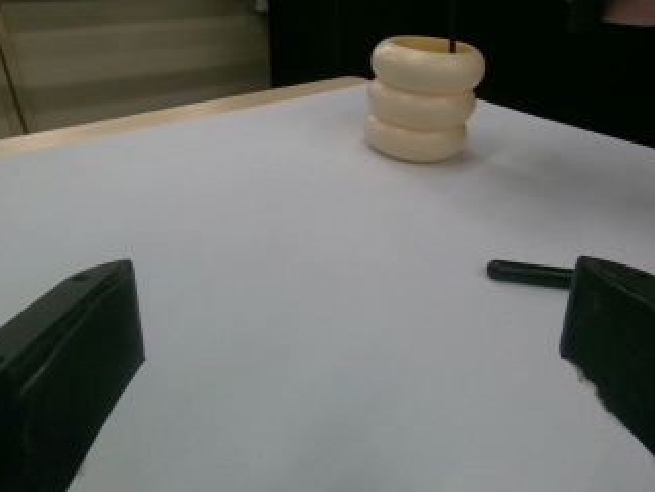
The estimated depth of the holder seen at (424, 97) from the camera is 39.0 centimetres.
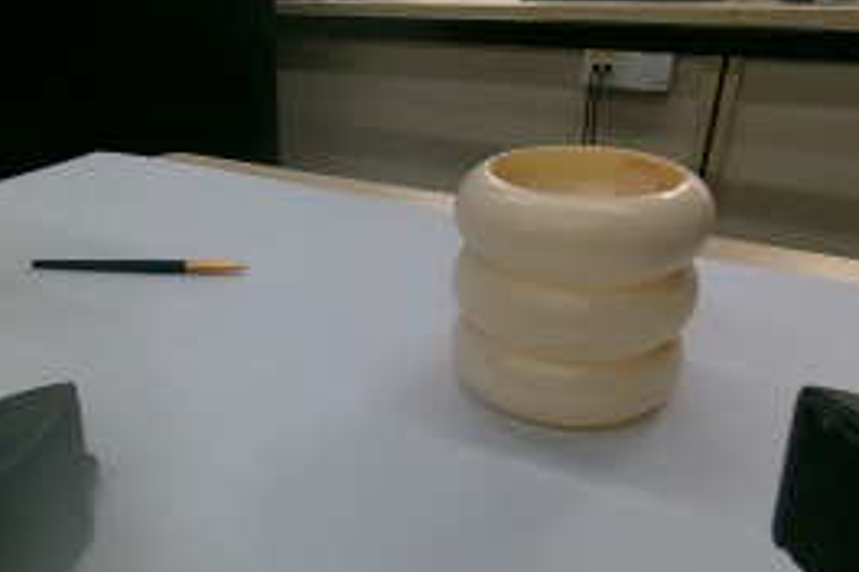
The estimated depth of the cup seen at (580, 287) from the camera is 26.6 centimetres.
